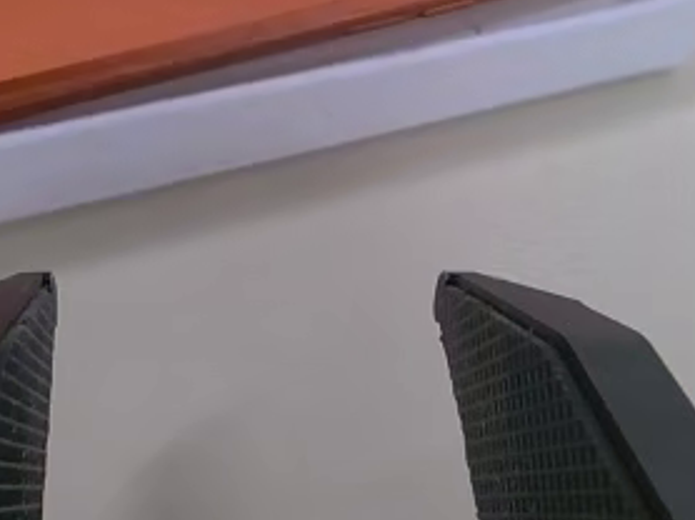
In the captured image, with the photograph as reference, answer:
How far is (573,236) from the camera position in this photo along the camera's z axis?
17.7 centimetres

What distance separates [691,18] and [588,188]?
0.04 metres

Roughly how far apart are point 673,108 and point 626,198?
0.090 feet

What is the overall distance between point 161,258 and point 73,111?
2.6cm

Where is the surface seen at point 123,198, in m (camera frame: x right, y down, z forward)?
(-0.035, -0.010, 0.150)

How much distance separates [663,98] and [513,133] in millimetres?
35

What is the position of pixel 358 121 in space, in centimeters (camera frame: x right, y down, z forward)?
(0.1, -2.3, 16.8)

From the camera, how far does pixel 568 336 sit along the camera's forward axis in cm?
8.0

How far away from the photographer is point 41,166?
0.445ft

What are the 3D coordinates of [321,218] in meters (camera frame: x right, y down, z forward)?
(-0.005, -0.007, 0.161)

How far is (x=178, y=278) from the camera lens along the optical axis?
145mm

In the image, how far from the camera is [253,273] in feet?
0.49

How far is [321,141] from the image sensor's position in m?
0.17

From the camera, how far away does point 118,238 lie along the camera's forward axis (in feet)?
0.48

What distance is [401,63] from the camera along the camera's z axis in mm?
161

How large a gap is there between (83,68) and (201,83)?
2.2 centimetres

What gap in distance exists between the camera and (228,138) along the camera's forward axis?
0.501 ft

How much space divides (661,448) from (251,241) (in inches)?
3.62
